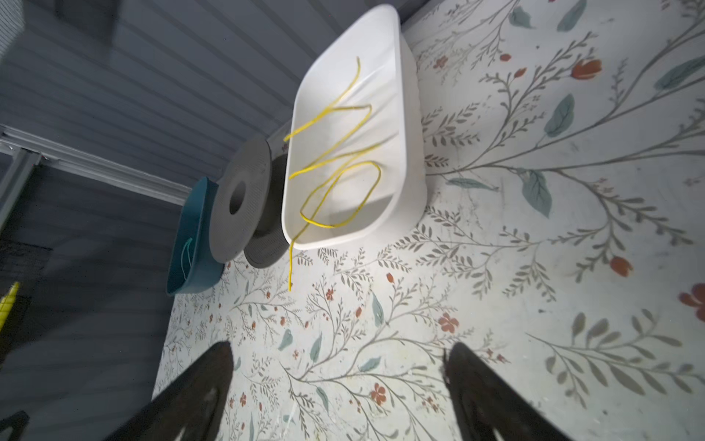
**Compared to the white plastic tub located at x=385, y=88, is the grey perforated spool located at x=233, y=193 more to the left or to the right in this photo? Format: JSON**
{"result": "left"}

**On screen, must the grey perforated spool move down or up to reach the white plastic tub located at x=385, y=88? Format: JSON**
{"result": "up"}

